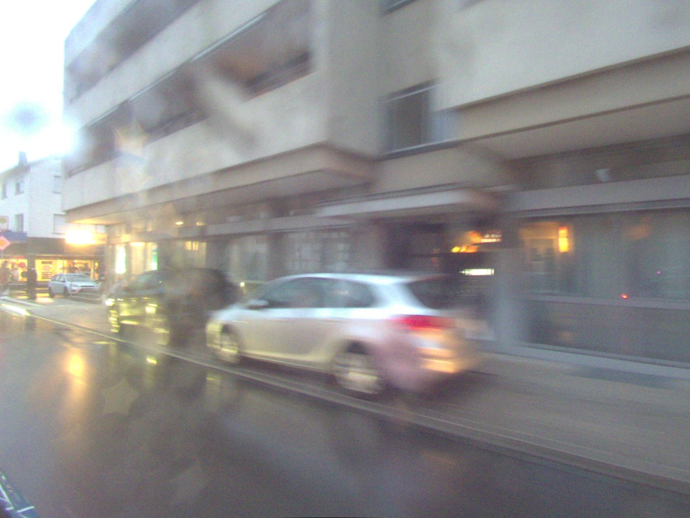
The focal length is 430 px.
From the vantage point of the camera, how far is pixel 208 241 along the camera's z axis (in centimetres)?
1347

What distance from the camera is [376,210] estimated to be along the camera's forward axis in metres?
7.06

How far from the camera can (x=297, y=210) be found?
36.7ft

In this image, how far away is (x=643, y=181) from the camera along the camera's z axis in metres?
5.83

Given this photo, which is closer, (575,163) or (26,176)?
(575,163)

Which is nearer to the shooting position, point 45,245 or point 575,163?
point 575,163

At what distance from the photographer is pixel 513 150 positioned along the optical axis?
6.78m

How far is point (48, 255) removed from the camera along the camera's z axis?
34.8 meters

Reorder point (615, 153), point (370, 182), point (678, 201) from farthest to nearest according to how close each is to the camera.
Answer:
point (370, 182) → point (615, 153) → point (678, 201)

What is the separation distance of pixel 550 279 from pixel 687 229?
6.01 ft

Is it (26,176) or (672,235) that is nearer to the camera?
(672,235)

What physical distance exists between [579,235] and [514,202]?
1.05 meters

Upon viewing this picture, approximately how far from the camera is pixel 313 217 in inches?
391

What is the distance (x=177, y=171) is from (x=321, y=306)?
7.58m

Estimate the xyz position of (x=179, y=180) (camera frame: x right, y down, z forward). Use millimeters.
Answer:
(-4363, -2013, 11210)

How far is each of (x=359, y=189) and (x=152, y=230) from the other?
10.7m

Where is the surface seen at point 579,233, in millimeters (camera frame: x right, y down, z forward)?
(3523, -376, 6591)

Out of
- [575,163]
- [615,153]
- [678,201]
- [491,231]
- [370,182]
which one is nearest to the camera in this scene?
[678,201]

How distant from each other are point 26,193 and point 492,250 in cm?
3928

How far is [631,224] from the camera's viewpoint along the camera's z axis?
611cm

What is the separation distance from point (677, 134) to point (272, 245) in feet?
27.1

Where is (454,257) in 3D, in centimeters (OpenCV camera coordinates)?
(218, -4, 865)

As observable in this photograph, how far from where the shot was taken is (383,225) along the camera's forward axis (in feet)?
29.5
